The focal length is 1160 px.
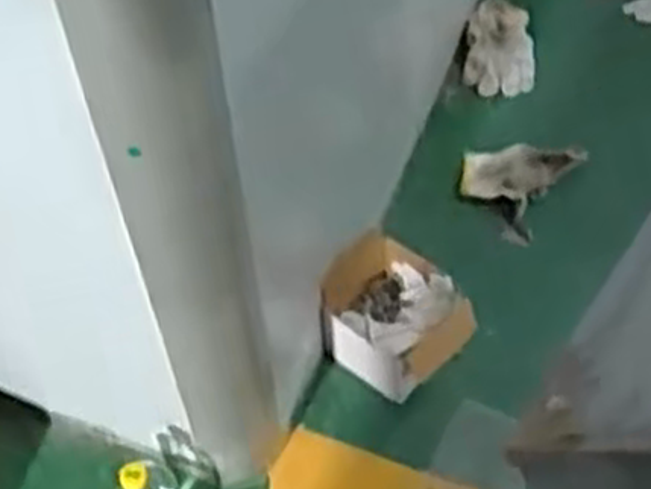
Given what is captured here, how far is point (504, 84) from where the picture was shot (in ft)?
5.773

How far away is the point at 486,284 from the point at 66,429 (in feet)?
1.878

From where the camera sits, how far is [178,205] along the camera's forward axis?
938 mm

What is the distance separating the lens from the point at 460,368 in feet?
4.833

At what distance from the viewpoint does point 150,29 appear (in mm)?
788

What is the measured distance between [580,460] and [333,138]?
3.482 feet

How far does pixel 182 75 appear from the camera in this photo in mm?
825

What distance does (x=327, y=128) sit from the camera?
1.556 metres

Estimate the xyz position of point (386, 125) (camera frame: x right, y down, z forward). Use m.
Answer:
(0.084, -0.162, 1.585)

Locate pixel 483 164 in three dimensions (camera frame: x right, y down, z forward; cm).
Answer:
(22.6, -11.4, 165.1)

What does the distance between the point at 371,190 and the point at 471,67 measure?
293 mm

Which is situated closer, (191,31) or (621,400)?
(621,400)

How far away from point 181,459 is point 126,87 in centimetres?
65.8

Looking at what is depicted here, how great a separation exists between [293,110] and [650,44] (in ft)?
3.195

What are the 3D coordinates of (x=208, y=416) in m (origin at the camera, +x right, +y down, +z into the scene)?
(-0.130, 0.193, 1.294)

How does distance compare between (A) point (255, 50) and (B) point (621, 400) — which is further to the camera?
(A) point (255, 50)

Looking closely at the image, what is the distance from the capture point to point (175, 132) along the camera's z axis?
2.868 ft

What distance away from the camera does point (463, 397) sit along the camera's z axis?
4.783ft

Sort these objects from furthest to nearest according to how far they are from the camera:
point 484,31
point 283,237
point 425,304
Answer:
point 484,31, point 283,237, point 425,304

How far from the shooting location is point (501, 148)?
1690 mm

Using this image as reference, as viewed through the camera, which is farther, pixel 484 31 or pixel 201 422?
pixel 484 31

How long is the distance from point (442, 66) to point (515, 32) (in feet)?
0.604

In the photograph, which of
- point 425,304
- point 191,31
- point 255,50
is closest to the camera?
point 191,31
